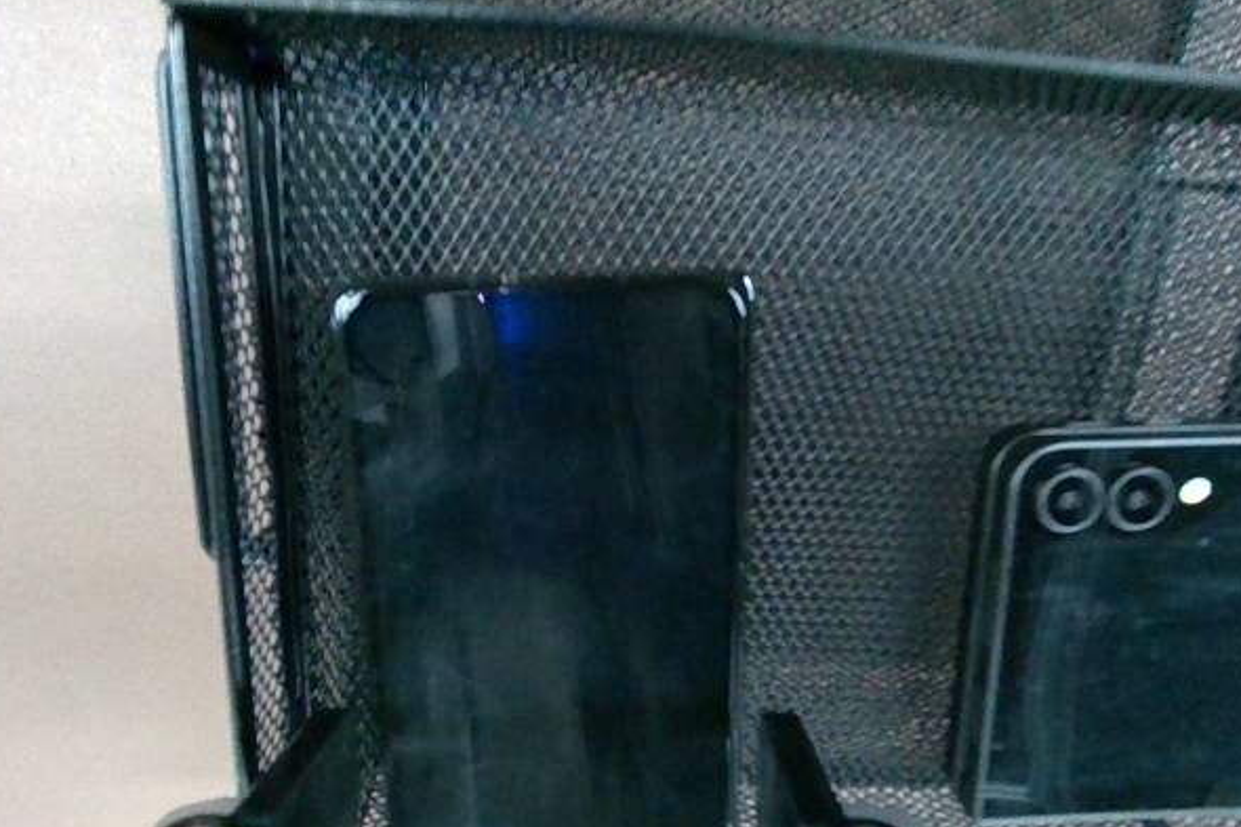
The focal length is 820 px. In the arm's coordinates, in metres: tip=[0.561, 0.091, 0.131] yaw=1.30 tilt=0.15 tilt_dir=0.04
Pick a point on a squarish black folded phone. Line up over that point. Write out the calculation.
Squarish black folded phone: at (1128, 623)
Spot straight below the gripper: (563, 743)
Offset right in the picture ≈ 0.109 m
Offset up in the picture ≈ 0.027 m
Picture right, in the arm's axes = (cos(yaw), sin(yaw)) = (cos(1.30), sin(1.30)) = (0.267, 0.964)
Picture up, in the arm's axes = (-sin(yaw), cos(yaw)) = (-0.964, 0.267)
Move = offset right * picture right + offset up * picture up = 0.109 * (0.267, 0.964) + 0.027 * (-0.964, 0.267) = (0.003, 0.112) m
New position = tip + move = (0.561, 0.091) + (0.003, 0.112) = (0.564, 0.203) m
Distance to move = sqrt(0.003^2 + 0.112^2) = 0.112 m
Lined up before moving (within 0.02 m)? 0.112 >= 0.02, so no
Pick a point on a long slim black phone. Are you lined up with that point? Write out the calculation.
Long slim black phone: at (541, 571)
Spot straight below the gripper: (563, 743)
Offset right in the picture ≈ -0.002 m
Offset up in the picture ≈ 0.044 m
Picture right, in the arm's axes = (cos(yaw), sin(yaw)) = (cos(1.30), sin(1.30)) = (0.267, 0.964)
Picture up, in the arm's axes = (-sin(yaw), cos(yaw)) = (-0.964, 0.267)
Move = offset right * picture right + offset up * picture up = -0.002 * (0.267, 0.964) + 0.044 * (-0.964, 0.267) = (-0.043, 0.010) m
New position = tip + move = (0.561, 0.091) + (-0.043, 0.010) = (0.518, 0.101) m
Distance to move = sqrt((-0.043)^2 + 0.010^2) = 0.044 m
Lined up (within 0.02 m)? 0.044 >= 0.02, so no
